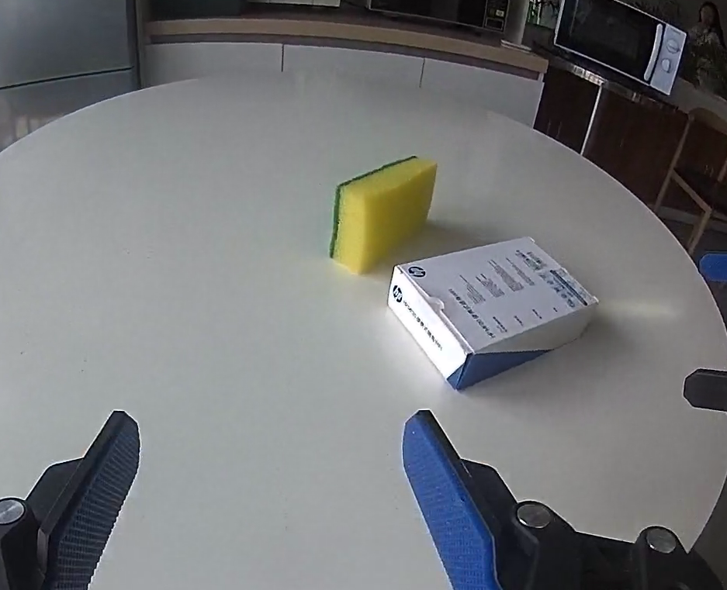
Query: Where along the depth axis is pixel (616, 13), counting from the camera? (Unit: m) A rough figure will do. Leave out the unit.
Result: 1.18
Query: Where along the depth axis is pixel (160, 336), counting from the camera? (Unit: m) A rough figure will do. Leave out the unit.
Result: 0.25
Query: Where along the depth axis is pixel (82, 5), counting from the camera? (Unit: m) A rough figure will do. Leave out the unit.
Result: 0.88
